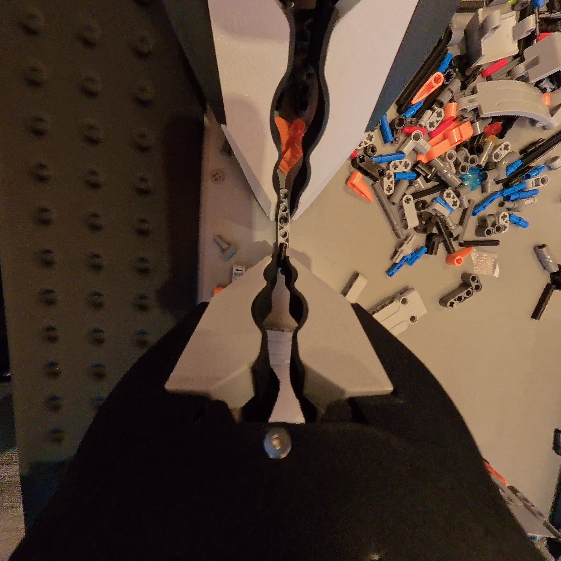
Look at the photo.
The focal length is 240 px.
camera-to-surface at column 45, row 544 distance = 0.040 m.
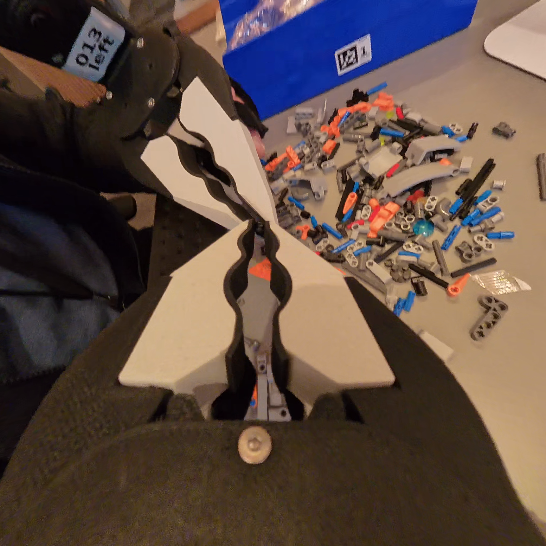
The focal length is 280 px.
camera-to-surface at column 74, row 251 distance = 0.293 m.
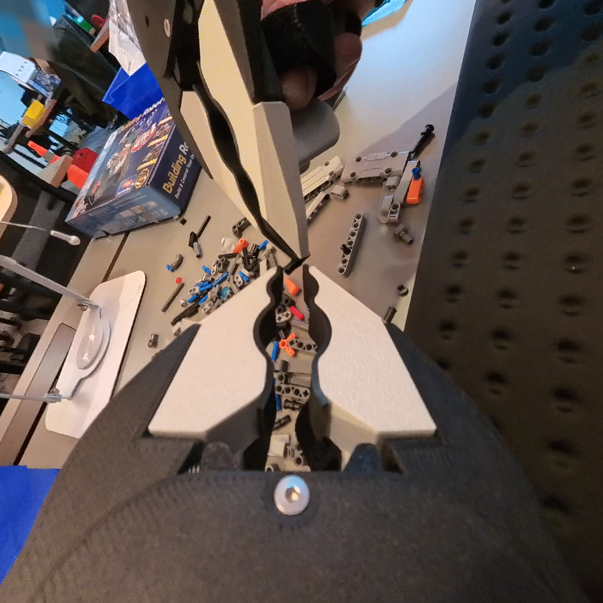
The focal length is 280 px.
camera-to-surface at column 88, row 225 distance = 0.524 m.
